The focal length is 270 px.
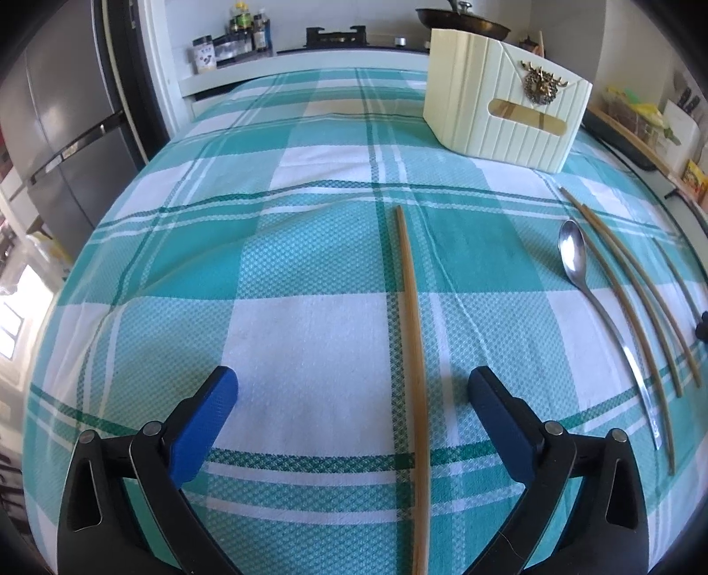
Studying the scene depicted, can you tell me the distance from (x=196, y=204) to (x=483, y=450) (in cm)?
24.4

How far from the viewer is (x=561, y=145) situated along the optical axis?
0.193m

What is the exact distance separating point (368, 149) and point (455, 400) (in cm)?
21.4

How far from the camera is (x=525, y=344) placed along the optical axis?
11.7cm

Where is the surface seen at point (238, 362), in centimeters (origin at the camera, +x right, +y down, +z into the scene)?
(-5.1, 3.2, 11.4)

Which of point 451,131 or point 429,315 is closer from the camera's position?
point 429,315

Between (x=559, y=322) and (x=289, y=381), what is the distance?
148 millimetres

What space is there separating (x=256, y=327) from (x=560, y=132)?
0.321m

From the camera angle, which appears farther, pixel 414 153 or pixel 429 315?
pixel 414 153

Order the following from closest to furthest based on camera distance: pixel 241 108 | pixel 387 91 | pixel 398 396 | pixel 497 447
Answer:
pixel 497 447 → pixel 398 396 → pixel 241 108 → pixel 387 91

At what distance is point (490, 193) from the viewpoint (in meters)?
0.190

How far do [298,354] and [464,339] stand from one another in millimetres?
77

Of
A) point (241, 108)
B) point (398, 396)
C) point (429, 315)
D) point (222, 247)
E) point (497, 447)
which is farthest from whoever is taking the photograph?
point (241, 108)

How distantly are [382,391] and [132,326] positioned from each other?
14.3 cm

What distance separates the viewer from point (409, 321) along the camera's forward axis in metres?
0.125

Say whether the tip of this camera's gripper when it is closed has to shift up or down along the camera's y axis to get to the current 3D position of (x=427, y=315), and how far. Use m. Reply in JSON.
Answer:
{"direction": "up", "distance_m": 0.024}

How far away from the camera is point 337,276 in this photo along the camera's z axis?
5.56 inches

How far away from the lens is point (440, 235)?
0.159 m

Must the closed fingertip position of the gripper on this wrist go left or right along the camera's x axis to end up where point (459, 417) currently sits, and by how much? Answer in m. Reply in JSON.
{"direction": "right", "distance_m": 0.046}

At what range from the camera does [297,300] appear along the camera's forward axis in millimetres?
133

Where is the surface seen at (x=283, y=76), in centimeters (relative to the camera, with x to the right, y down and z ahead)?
(-15.3, -48.5, 45.8)

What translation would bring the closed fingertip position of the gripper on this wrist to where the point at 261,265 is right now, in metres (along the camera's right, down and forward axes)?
(-0.049, -0.050, 0.015)

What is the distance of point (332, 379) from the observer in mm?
111

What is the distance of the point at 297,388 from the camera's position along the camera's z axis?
10.8 cm

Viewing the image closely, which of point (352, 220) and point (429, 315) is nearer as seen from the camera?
point (429, 315)

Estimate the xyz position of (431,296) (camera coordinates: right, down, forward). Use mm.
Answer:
(40, 2, 134)

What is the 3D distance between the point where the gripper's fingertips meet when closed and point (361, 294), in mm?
35
